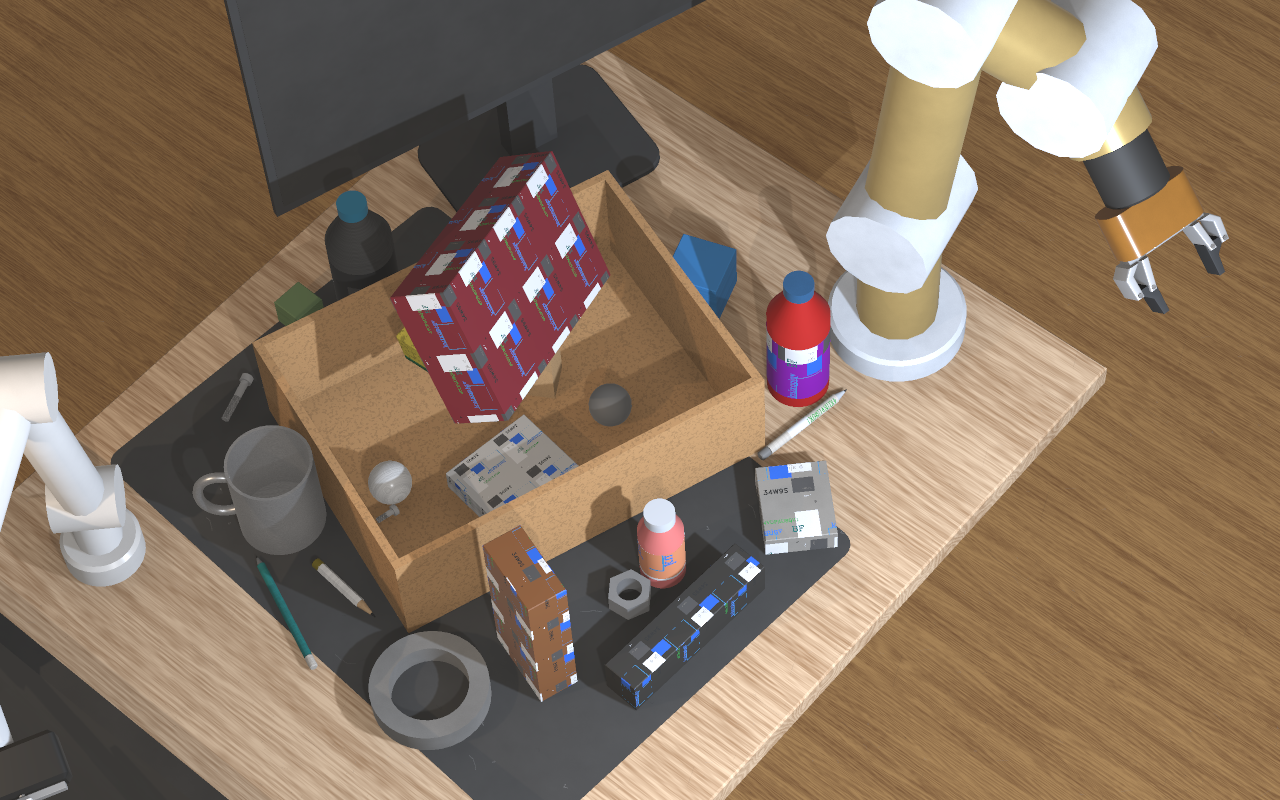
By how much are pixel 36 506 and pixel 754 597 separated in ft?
2.353

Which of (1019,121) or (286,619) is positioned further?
(286,619)

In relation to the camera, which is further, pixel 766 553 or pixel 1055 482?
pixel 1055 482

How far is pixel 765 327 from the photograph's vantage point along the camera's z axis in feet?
9.908

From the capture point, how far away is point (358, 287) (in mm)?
2957

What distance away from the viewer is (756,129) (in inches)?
169.12

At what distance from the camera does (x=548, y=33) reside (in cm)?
299.9

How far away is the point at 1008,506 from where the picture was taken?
3.927 meters

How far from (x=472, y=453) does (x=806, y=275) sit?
0.373 metres

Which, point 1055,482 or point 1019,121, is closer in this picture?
point 1019,121

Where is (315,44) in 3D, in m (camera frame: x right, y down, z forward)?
(-0.307, -0.337, 2.812)

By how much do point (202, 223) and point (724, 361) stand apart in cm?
153.3

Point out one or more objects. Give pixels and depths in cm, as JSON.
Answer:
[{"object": "box", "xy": [508, 467], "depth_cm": 290.4}, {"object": "pen", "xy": [800, 425], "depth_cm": 294.2}]

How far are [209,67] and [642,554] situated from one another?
1.823 meters

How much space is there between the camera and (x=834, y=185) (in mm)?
4234

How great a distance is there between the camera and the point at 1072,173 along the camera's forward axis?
4228mm

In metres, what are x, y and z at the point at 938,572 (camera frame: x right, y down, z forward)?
(0.389, 0.225, 3.876)

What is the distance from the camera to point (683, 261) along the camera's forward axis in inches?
118.07
